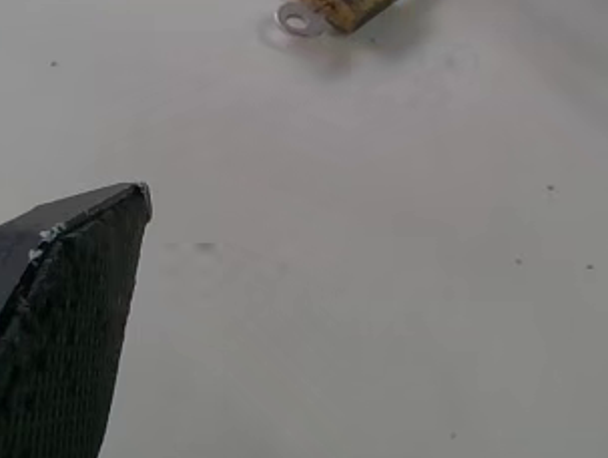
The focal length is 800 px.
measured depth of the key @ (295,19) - 20.7 centimetres
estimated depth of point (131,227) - 9.8 centimetres
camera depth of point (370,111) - 19.7 centimetres
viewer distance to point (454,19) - 22.2 centimetres
